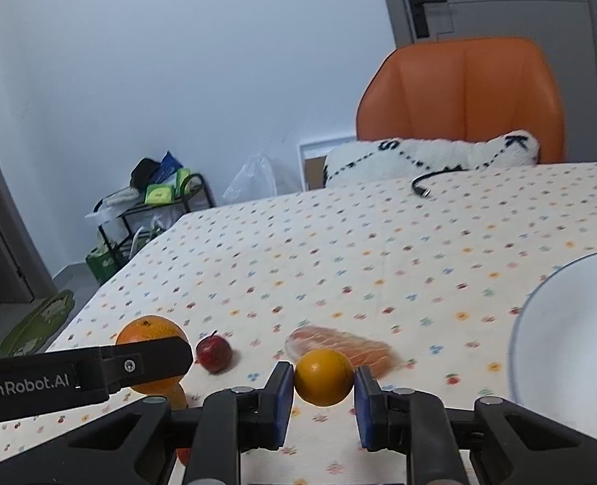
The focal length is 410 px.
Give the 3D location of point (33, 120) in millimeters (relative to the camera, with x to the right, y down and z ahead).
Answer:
(-1631, -775, 2027)

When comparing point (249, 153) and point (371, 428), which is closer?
point (371, 428)

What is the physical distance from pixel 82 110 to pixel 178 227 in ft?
6.085

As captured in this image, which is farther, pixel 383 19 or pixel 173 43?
pixel 173 43

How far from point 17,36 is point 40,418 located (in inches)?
100.43

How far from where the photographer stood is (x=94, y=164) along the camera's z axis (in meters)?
2.070

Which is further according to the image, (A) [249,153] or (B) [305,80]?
(A) [249,153]

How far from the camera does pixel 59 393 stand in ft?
0.322

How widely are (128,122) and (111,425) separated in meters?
2.112

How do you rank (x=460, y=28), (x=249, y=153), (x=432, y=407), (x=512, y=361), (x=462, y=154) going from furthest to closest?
(x=249, y=153) → (x=460, y=28) → (x=462, y=154) → (x=512, y=361) → (x=432, y=407)

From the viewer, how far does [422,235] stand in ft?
1.172

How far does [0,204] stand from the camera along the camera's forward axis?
6.913ft

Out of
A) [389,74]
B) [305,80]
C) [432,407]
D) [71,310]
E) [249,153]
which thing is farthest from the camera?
[71,310]

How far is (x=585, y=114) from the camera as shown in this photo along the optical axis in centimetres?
133.6

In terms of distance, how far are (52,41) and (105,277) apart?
1.391 meters

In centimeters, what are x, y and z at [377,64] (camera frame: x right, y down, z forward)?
(30.8, -72.5, 151.2)

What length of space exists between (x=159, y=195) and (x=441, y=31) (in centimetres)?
140.1

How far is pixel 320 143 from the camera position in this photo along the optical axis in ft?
5.645

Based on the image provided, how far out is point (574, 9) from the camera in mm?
1141

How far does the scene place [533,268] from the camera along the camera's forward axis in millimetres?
266

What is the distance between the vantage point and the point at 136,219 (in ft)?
6.263

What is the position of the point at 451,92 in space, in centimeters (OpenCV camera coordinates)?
(33.4, -34.1, 82.0)

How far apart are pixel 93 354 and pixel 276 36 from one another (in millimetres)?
1696
